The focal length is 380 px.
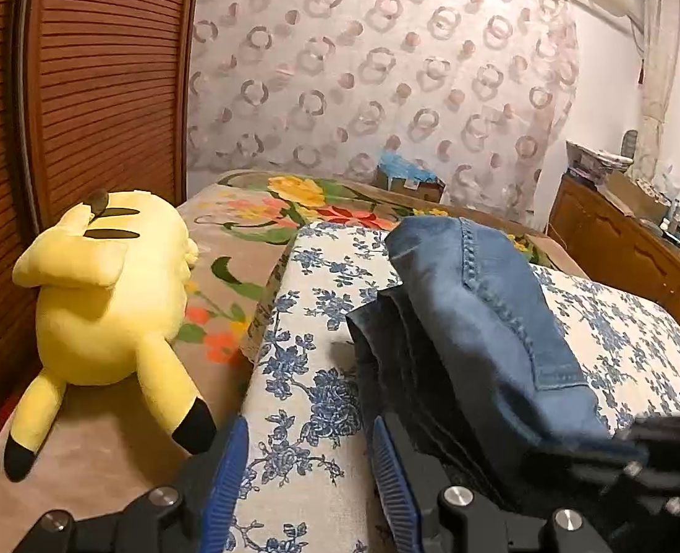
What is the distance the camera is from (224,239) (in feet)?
2.84

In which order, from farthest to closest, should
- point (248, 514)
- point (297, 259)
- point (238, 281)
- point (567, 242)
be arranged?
point (567, 242) > point (238, 281) > point (297, 259) > point (248, 514)

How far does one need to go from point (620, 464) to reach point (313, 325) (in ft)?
0.82

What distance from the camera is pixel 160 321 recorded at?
1.502 ft

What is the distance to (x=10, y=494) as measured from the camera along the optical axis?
0.27 m

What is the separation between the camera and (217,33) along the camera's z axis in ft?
5.64

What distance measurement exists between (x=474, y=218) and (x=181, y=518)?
159.6 cm

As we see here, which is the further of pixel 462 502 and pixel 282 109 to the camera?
pixel 282 109

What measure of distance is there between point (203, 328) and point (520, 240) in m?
1.29

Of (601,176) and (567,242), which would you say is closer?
(601,176)

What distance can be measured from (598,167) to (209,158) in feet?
7.58

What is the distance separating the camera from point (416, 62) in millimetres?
1847

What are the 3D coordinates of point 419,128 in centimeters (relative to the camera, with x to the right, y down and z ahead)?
(46.0, -85.2, 203.9)

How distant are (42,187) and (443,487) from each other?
0.72 meters

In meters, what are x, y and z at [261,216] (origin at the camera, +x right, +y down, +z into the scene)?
(-0.224, -0.176, 1.084)

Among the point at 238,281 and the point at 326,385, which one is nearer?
the point at 326,385

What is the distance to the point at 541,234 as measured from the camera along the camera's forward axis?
1.59 m

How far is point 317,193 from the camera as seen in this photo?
1.37 m

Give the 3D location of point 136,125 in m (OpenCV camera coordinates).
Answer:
(-0.514, -0.411, 0.833)

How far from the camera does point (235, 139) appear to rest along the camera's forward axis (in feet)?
6.71

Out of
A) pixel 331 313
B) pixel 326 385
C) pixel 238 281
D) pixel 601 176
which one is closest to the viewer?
pixel 326 385

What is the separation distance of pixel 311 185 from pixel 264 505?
1.31 meters

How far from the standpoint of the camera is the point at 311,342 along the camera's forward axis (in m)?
0.29
